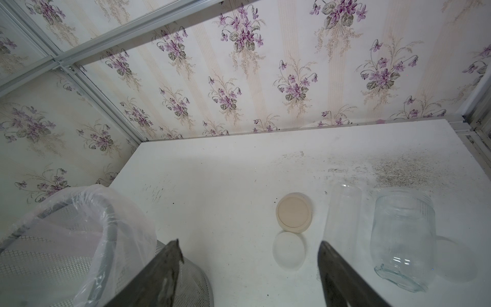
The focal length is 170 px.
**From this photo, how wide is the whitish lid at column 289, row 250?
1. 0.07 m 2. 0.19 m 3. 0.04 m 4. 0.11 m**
1

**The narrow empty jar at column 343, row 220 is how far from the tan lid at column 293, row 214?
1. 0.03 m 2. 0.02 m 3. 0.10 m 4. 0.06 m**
3

